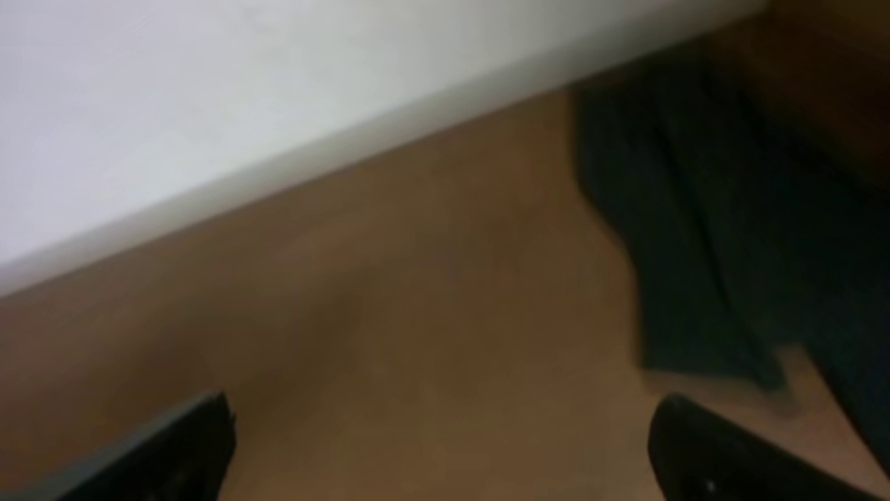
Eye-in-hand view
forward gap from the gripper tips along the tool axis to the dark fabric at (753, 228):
28cm
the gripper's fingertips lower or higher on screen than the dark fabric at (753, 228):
lower
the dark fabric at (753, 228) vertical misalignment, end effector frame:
7cm down
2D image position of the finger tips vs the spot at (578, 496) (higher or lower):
higher
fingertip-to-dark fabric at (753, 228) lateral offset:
26cm right
